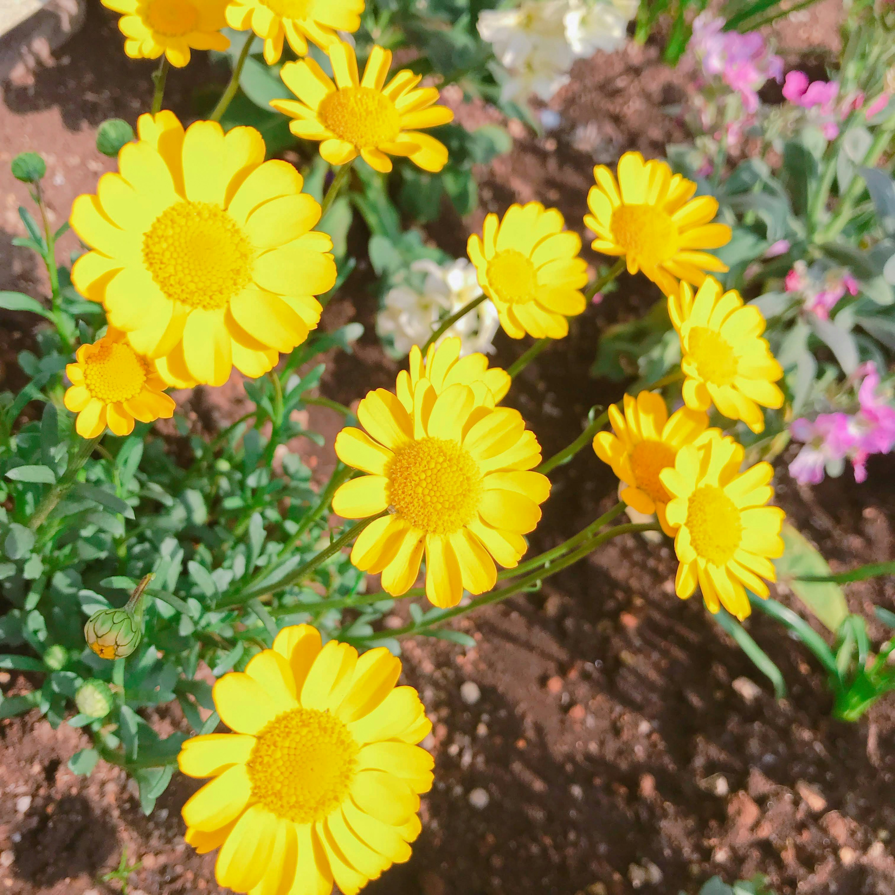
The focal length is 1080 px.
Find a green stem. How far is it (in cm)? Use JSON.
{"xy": [516, 583], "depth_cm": 21.9}
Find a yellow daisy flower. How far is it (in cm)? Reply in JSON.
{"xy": [202, 251], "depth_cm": 17.9}
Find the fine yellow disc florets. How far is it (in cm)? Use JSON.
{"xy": [302, 765], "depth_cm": 17.7}
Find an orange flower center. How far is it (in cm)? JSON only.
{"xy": [198, 255], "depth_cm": 17.9}
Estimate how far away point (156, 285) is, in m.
0.178
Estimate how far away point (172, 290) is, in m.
0.179
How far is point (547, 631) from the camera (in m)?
0.321
